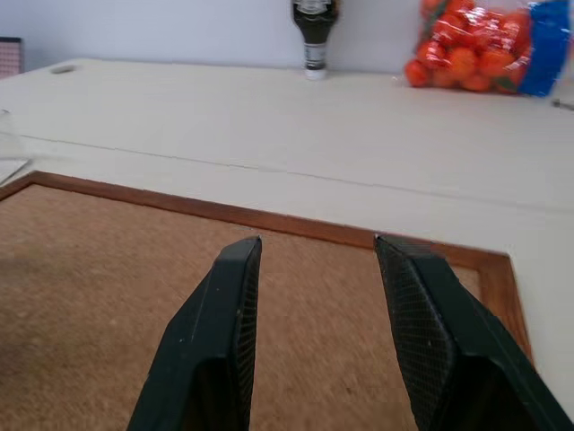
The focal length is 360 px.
Q: What's the distance from my viewpoint to point (112, 412)? Answer in a sentence.
A: The camera is 0.143 meters from point (112, 412).
Q: What's the distance from my viewpoint to point (143, 161)? Answer in a sentence.
A: Point (143, 161) sits about 0.366 meters away.
Q: If you measured from the camera, would point (291, 347) or point (555, 22) be closer? Answer in a sentence.
A: It's point (291, 347).
Q: What's the spatial distance between point (506, 340) and point (338, 379)? Tell me briefly.
A: 0.105 meters or so.
Q: Which object lies further away from the lens, point (338, 379) or point (506, 340)? Answer in a sentence.
A: The farther one is point (338, 379).
Q: Camera distance of point (539, 329)? Answer in a sentence.
A: It's roughly 0.173 meters from the lens.
